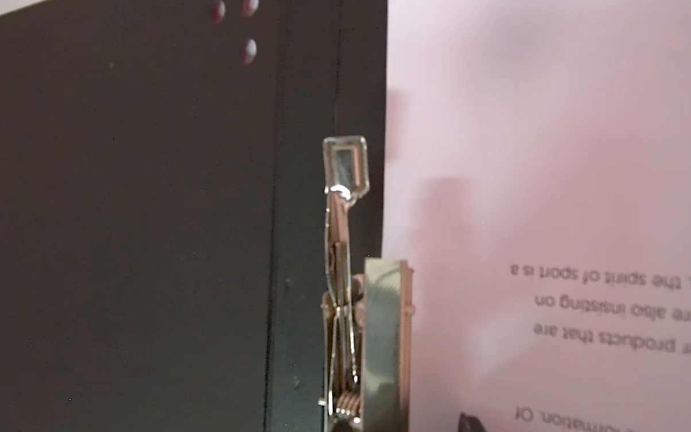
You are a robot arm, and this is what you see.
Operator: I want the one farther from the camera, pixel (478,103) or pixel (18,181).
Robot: pixel (18,181)
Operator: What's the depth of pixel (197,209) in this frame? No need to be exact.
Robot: ~146 mm
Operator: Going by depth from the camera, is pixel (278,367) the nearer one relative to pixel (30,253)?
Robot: yes
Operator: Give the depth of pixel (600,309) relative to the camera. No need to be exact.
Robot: ~81 mm
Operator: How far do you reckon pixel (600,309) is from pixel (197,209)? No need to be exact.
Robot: ~129 mm
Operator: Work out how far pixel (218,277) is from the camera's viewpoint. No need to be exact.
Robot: ~139 mm
